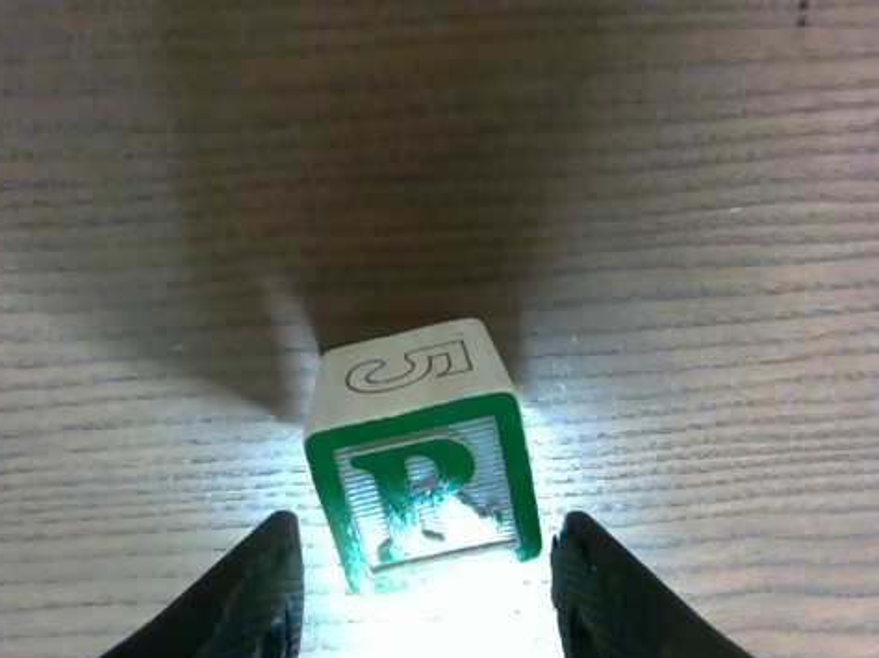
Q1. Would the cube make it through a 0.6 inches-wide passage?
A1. No.

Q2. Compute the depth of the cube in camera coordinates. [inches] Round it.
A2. 3 inches.

